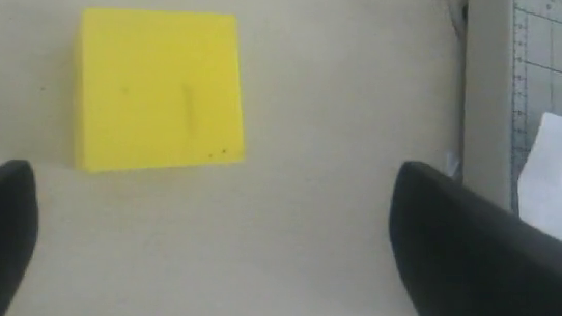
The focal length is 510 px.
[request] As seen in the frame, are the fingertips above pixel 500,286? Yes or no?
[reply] Yes.
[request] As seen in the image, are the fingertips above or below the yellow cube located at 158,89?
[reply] In the image, the fingertips are below the yellow cube located at 158,89.
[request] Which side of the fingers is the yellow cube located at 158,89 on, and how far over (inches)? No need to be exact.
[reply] For the yellow cube located at 158,89: 1 inch left.
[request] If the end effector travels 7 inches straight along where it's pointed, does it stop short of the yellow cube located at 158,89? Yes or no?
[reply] No.
